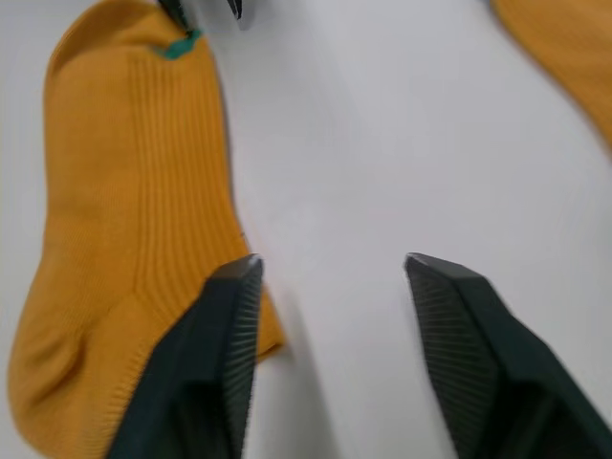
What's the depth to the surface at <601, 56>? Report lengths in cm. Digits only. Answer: 18.4
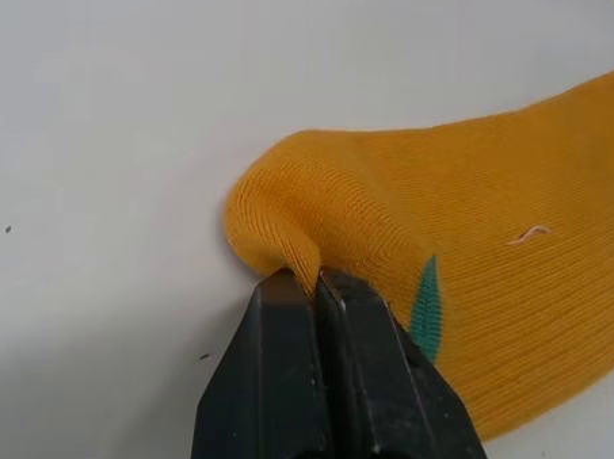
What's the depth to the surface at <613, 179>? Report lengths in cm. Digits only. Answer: 16.4
